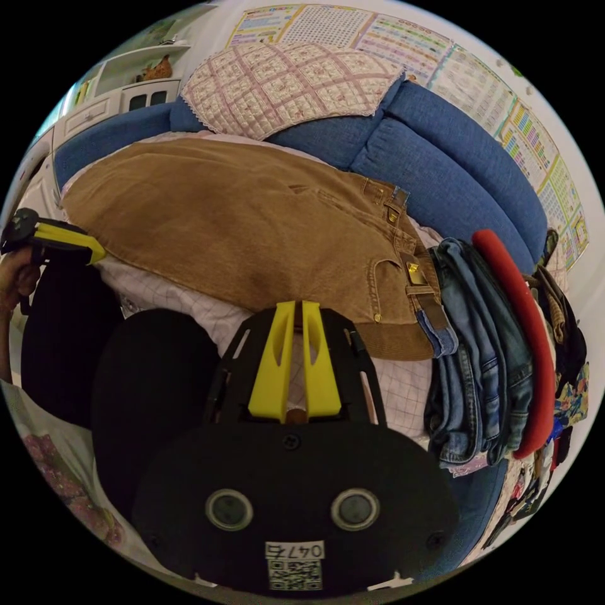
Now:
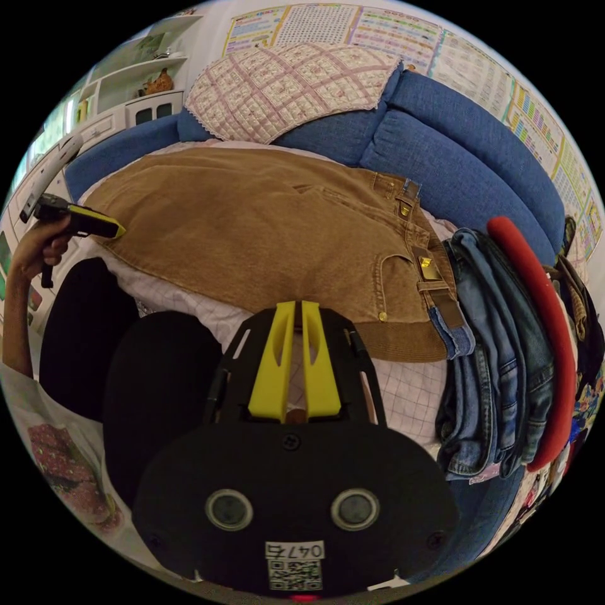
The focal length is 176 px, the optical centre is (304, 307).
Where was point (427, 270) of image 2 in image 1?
[414, 275]
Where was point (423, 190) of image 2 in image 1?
[410, 198]
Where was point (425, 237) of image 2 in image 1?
[412, 244]
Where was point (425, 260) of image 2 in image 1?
[412, 266]
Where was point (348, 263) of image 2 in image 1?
[344, 266]
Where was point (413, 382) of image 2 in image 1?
[403, 379]
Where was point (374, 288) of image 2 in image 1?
[369, 291]
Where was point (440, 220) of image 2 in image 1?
[424, 227]
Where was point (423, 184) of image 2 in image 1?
[411, 192]
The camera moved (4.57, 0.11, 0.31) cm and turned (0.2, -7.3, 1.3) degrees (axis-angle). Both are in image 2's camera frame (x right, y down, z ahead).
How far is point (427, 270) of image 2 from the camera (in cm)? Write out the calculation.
Same point in image 1: (414, 275)
Lens distortion: too large to triangulate
Depth by eye ≈ 45.5 cm
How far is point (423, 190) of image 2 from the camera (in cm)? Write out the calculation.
Same point in image 1: (410, 198)
Lens distortion: too large to triangulate
Depth by eye ≈ 72.7 cm
